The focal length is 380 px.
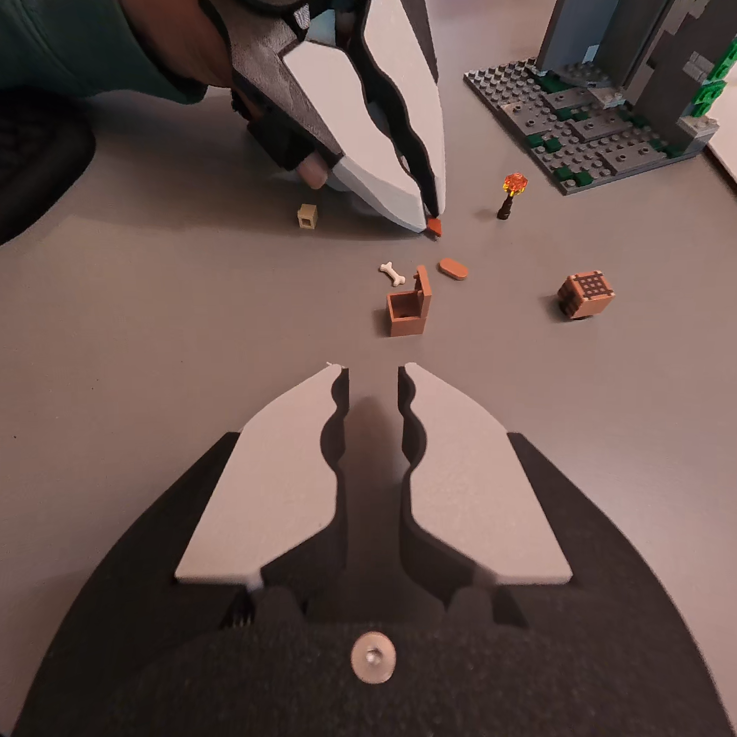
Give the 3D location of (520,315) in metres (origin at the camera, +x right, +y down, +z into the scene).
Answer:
(0.075, -0.025, 0.186)

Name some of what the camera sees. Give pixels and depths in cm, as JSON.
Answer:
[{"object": "chest", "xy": [407, 306], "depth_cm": 18.0}]

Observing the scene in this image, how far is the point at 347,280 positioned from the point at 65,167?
179 millimetres

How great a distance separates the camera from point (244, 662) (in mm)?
47

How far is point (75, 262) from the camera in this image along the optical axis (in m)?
0.204

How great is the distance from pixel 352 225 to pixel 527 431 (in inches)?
5.61

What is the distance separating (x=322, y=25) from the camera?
7.12 inches

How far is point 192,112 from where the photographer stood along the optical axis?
26.7cm

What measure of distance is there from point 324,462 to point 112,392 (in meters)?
0.134

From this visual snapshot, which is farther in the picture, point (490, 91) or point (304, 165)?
point (490, 91)

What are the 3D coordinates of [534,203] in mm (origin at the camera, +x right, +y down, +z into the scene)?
(96, -93, 222)

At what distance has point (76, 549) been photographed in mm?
138

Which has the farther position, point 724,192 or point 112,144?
point 112,144

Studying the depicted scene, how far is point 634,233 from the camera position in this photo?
0.691 feet

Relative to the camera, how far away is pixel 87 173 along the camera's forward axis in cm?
23.7

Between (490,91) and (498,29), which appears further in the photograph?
(498,29)

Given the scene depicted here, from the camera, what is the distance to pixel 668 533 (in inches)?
5.43

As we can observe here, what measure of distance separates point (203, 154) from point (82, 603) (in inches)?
10.13
